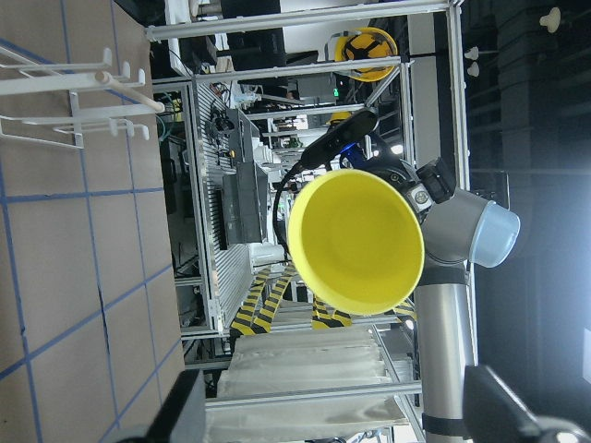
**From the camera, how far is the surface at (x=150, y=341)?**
That's 112.6 cm.

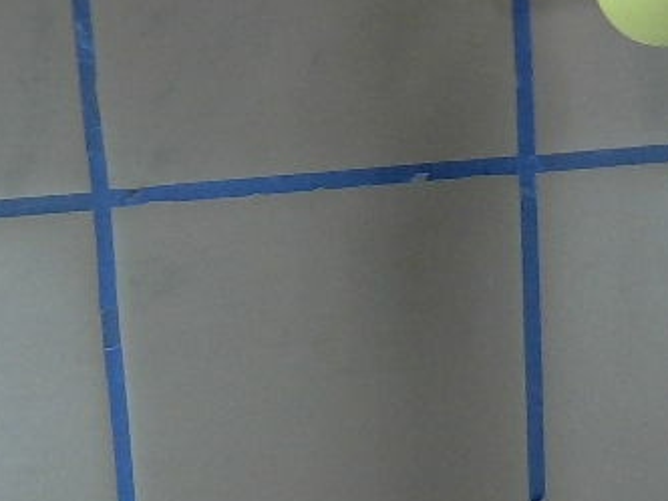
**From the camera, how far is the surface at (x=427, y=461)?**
That's 55.6 cm.

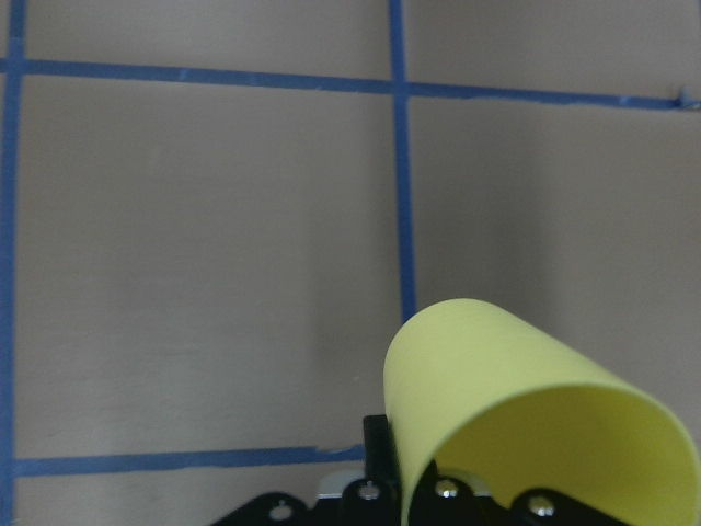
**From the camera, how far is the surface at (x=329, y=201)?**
That's 33.0 cm.

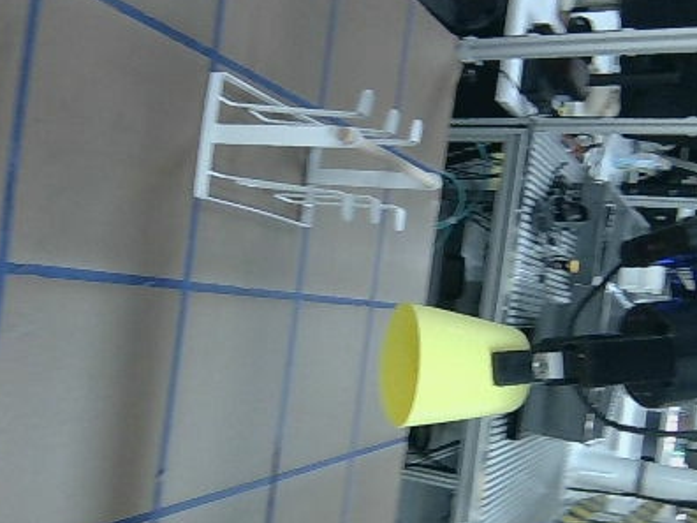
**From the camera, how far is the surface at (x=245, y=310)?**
That's 99.6 cm.

